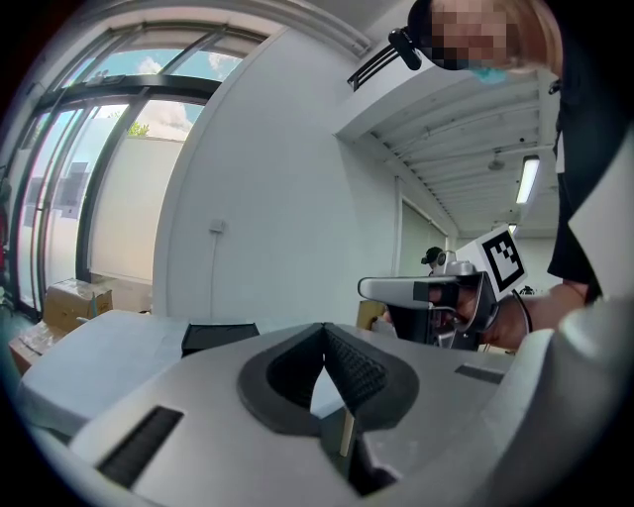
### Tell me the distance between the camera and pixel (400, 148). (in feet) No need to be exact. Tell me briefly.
About 5 feet from the camera.

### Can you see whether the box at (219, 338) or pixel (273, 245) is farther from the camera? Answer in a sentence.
The more distant is pixel (273, 245).

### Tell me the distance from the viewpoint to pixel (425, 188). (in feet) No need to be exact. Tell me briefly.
Roughly 7 feet.

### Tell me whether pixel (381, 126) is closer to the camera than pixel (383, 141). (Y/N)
Y

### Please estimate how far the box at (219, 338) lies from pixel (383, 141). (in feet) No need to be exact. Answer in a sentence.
My estimate is 8 feet.

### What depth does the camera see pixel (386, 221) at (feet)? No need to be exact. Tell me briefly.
6 feet.

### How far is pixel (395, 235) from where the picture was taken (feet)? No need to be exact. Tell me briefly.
Estimated at 6 feet.

